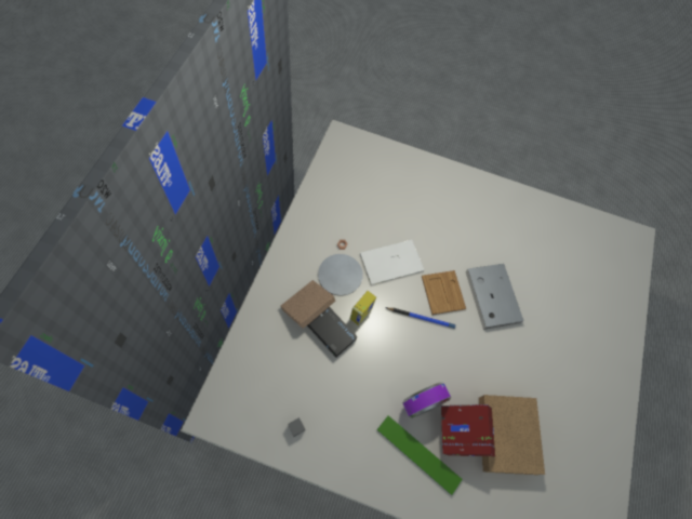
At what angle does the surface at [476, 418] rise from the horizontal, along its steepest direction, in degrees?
About 30°
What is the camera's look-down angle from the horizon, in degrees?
About 65°
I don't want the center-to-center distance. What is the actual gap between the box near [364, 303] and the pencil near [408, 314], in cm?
About 2.5 cm
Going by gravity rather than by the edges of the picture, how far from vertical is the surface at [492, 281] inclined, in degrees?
About 90°
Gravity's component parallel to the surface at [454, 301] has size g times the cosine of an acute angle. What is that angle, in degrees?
About 90°
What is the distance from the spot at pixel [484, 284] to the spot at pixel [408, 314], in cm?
About 17.7 cm
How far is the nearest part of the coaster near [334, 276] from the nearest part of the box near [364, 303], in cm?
About 2.9 cm
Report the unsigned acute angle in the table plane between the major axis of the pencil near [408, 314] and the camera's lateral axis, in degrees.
About 15°
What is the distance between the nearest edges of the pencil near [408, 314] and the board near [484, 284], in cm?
About 5.6 cm
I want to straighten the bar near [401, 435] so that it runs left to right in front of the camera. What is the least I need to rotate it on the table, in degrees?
About 40°
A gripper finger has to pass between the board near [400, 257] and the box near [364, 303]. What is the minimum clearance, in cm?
About 3.9 cm
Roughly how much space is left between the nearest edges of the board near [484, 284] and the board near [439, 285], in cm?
About 2.4 cm
